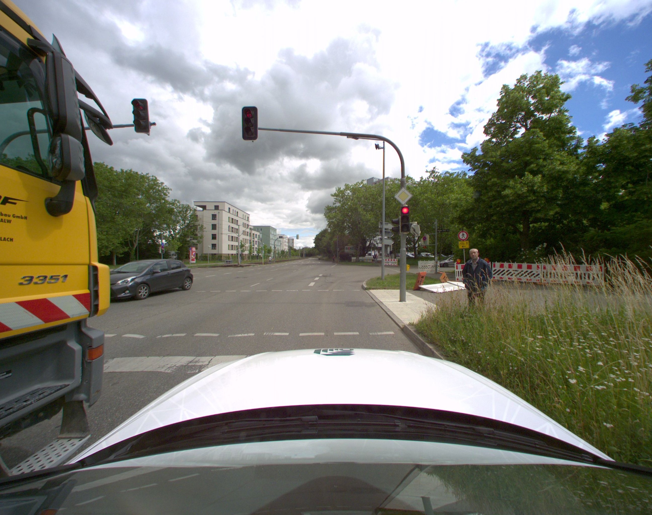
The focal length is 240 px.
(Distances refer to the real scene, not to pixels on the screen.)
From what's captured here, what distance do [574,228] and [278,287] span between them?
17454 mm

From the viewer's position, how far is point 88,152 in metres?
1.44

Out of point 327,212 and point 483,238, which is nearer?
point 483,238

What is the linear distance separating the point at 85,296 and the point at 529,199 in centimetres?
1592

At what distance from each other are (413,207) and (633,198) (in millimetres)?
24450

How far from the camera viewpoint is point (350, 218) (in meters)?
47.0

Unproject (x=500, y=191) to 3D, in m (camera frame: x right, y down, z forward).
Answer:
(9.79, -3.67, 14.06)

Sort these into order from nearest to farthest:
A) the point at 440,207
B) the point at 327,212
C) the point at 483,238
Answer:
the point at 483,238 → the point at 440,207 → the point at 327,212

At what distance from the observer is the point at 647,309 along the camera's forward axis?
9.18 feet

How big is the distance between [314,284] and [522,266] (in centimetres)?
1116

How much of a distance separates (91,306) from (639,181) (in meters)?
18.9

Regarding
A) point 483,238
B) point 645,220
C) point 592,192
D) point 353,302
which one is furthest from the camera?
point 483,238

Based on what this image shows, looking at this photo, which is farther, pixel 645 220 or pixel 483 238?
pixel 483 238

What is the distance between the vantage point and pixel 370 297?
352 inches

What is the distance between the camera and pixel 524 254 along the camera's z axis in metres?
14.3

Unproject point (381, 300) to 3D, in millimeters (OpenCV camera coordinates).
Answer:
(1695, 1461, 8043)

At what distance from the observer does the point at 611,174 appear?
11.1m

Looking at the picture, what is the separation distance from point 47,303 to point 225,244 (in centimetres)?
7819

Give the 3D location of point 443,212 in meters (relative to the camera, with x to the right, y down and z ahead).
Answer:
(15.60, -5.99, 33.74)

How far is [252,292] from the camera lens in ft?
34.5

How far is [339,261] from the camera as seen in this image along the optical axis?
51562mm

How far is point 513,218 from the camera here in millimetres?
15655
